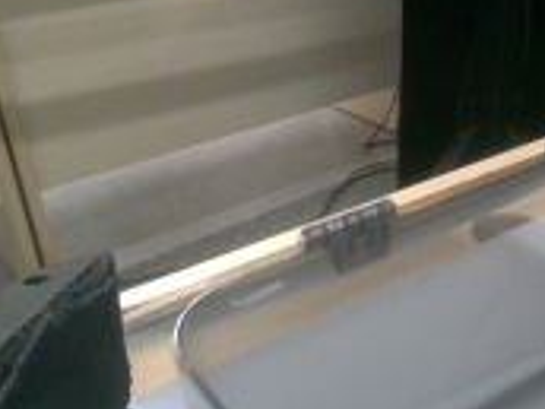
How far into the scene is the spot at x=470, y=39, counting from the camera? No need to be exact.
1.3 m.
What's the depth of the spot at x=128, y=90 in this frame? No need to be exact.
1.4 m.
In this image, which is closer: the spot at x=318, y=163 or the spot at x=451, y=87?
The spot at x=451, y=87.
What depth would a depth sensor at the camera report for the spot at x=384, y=356? No need to be exact.
0.2 m.
Which is further off, the spot at x=251, y=182 or the spot at x=17, y=299?
The spot at x=251, y=182.
Tell me the distance between the spot at x=470, y=39 and the spot at x=451, y=87. No need to be exact.
0.1 m.
